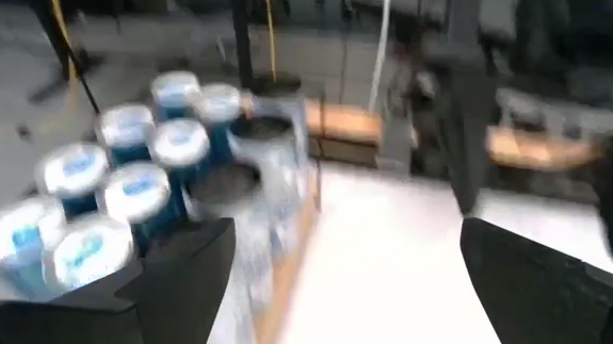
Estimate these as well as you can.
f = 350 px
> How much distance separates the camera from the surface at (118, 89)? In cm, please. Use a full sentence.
The range from the camera to the surface at (118, 89) is 240.0 centimeters.
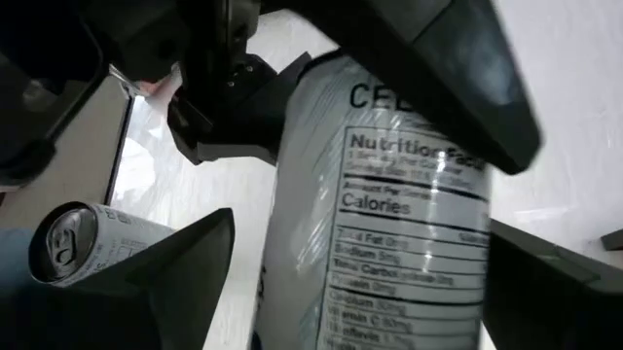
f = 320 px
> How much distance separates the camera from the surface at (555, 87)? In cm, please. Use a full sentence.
The range from the camera to the surface at (555, 87) is 32.0 centimeters.
